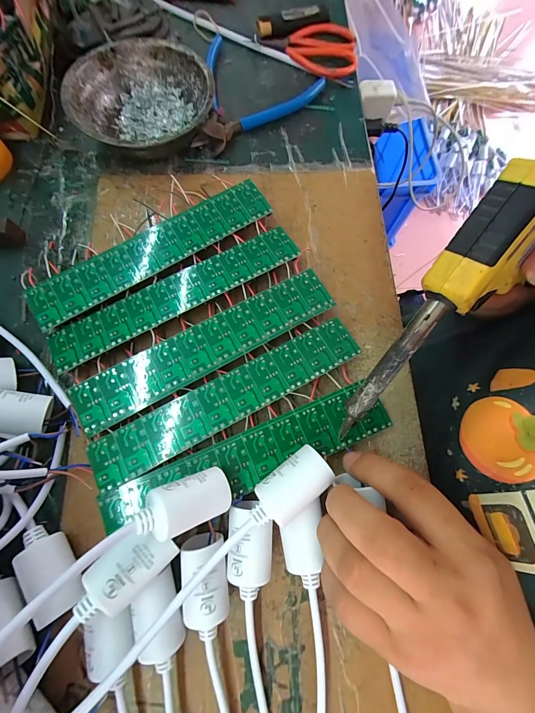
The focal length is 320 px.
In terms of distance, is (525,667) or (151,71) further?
(151,71)

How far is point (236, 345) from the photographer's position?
0.236 metres

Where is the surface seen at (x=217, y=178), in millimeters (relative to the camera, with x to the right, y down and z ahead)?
(-46, -163, 291)

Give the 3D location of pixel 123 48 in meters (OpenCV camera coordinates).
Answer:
(-0.133, -0.284, 0.292)

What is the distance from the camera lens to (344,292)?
0.271m

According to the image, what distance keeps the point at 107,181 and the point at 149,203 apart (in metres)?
0.045

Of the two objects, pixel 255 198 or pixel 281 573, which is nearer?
pixel 281 573

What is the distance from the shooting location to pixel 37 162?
0.983 feet

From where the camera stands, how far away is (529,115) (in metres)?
1.469

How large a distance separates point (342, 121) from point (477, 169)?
131.7 centimetres

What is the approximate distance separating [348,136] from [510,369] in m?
0.271

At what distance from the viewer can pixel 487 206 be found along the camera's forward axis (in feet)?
0.550

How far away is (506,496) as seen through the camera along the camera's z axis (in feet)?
0.613

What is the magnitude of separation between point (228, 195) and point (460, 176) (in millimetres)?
1401

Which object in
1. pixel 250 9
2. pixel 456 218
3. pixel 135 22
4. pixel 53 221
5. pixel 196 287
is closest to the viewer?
pixel 196 287

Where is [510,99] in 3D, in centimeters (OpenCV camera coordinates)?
(112.3, -118.6, 146.3)

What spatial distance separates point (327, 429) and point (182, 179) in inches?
10.08

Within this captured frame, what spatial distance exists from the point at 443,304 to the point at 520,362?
0.067 m

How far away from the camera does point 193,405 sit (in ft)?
0.736

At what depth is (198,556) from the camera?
0.610ft

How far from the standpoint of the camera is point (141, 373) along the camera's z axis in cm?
22.9

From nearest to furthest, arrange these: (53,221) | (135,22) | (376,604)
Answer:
(376,604) → (53,221) → (135,22)

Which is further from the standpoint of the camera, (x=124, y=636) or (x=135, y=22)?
(x=135, y=22)
